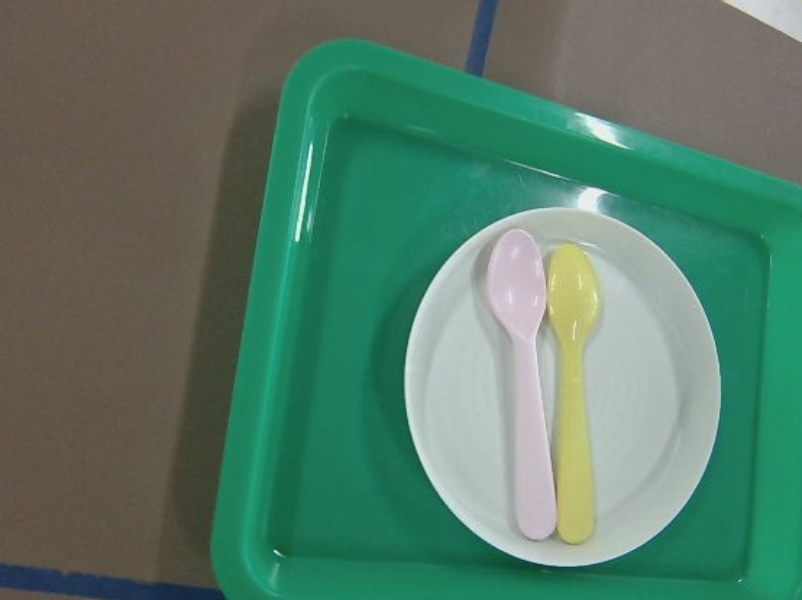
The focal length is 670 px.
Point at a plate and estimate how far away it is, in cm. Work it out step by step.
Location: (650, 404)
Edges: (562, 207), (562, 566)
Apparent span = 566 - 207 = 359 px
True span: about 18.7 cm
Distance from the camera = focal length * true span / apparent span = 670 * 18.7 / 359 = 34.9 cm
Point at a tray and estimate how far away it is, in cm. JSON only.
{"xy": [280, 434], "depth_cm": 31.8}
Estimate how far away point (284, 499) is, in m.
0.318
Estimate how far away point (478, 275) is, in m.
0.348
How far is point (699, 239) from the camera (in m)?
0.410
